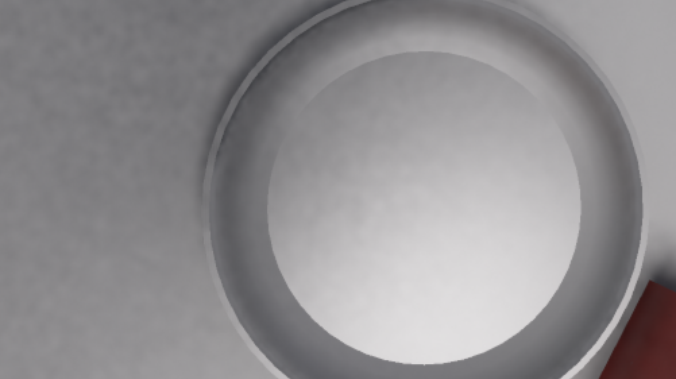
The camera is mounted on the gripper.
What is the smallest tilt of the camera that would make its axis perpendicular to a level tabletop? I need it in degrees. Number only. 4
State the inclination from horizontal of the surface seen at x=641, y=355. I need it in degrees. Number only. 90
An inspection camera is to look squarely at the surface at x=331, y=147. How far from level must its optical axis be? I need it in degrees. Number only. 90
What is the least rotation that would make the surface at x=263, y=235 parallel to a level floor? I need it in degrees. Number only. 21
